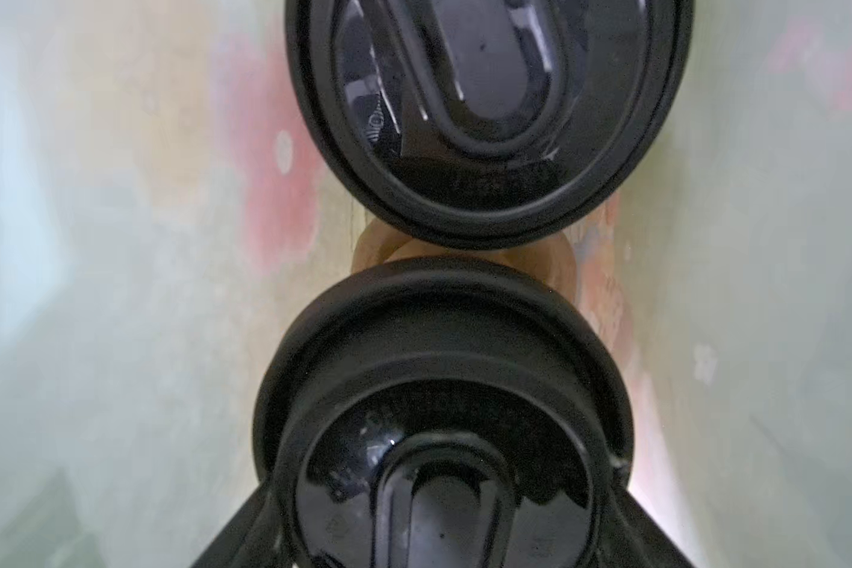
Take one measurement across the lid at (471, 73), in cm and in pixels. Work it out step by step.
Real span ≈ 7.1 cm
Edge pixels: (292, 73), (680, 73)
Span in pixels = 680 - 292 = 388 px
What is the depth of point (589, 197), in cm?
8.5
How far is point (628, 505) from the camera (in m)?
0.070
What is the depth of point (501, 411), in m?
0.068
